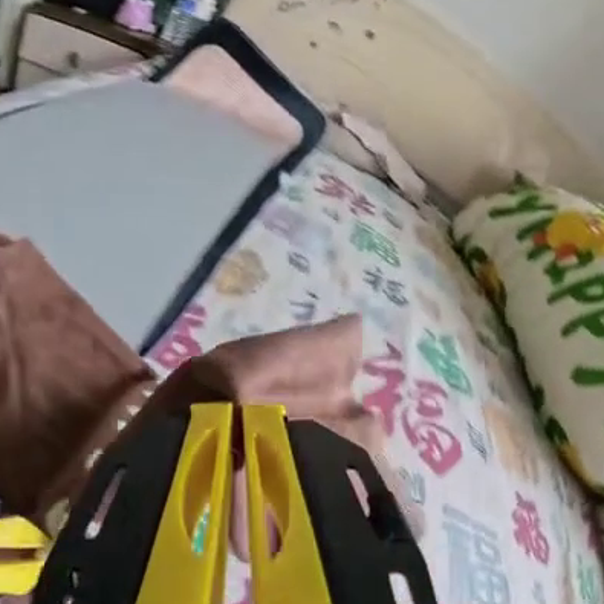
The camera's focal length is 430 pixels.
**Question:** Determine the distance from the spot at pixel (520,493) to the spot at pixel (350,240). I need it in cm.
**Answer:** About 66.8 cm, straight-line.

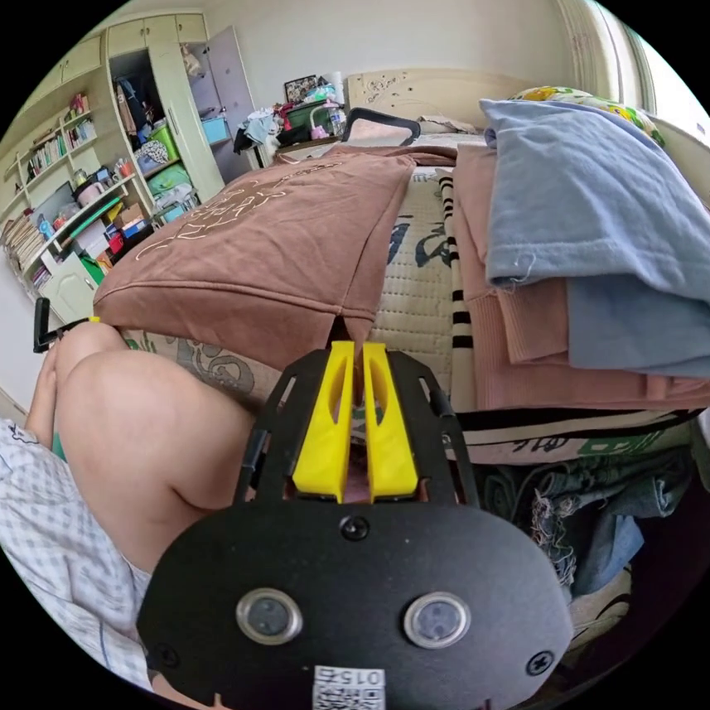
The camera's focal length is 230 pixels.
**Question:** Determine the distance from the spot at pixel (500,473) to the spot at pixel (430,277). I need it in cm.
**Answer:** About 34.7 cm, straight-line.

